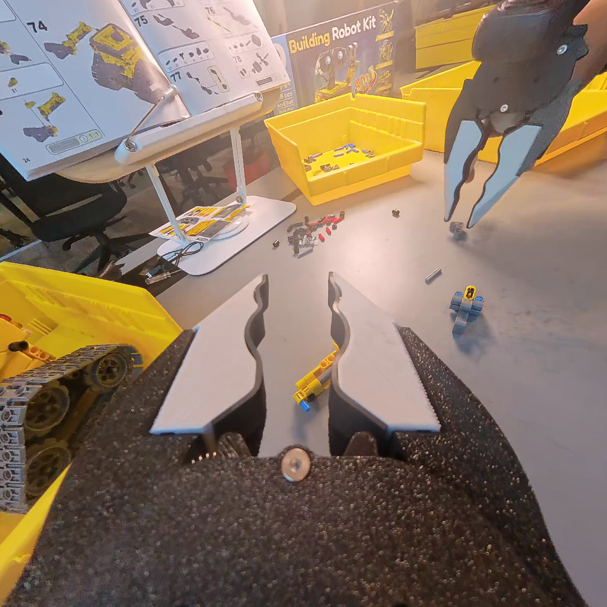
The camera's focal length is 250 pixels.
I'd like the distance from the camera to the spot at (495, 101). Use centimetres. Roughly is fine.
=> Approximately 24 cm
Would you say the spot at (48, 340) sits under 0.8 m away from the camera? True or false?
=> True
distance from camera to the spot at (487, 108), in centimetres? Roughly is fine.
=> Approximately 24 cm
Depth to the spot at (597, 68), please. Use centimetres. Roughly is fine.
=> Approximately 23 cm
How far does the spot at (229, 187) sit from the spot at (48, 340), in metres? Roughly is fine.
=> Approximately 2.49 m
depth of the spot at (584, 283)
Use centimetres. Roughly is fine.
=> Approximately 23 cm
